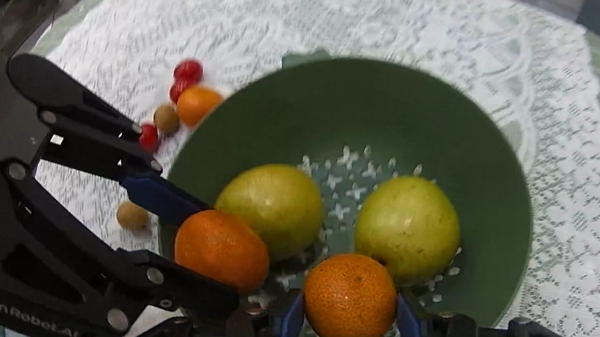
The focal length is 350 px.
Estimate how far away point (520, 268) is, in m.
0.151
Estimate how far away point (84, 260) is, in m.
0.085
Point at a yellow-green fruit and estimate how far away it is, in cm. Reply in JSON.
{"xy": [406, 222], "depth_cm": 18.5}
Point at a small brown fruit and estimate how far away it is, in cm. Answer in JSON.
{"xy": [130, 216], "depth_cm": 24.0}
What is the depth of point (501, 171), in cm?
18.4
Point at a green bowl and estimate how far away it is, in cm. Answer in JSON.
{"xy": [404, 122], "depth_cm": 23.4}
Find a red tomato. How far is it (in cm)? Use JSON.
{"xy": [190, 68], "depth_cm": 30.9}
